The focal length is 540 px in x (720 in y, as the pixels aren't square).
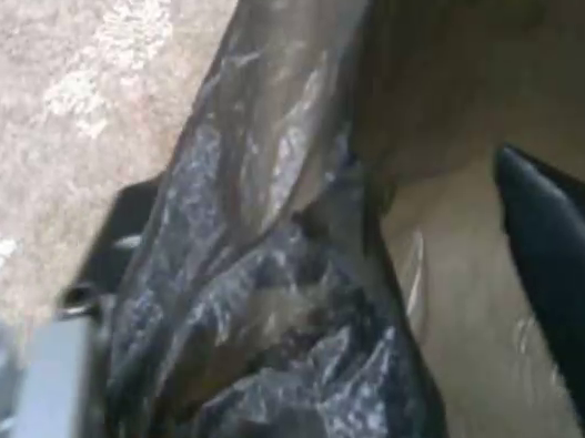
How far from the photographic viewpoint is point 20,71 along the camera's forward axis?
1.150 feet

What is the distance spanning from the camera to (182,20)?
0.37m

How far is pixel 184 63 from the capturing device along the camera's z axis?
14.15 inches

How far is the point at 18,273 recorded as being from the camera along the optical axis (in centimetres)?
31.2

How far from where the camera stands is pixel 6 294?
0.31 meters

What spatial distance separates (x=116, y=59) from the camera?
35.7 cm

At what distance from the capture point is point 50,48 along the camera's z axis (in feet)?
1.17

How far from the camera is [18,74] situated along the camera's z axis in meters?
0.35

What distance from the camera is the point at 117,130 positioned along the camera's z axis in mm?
341
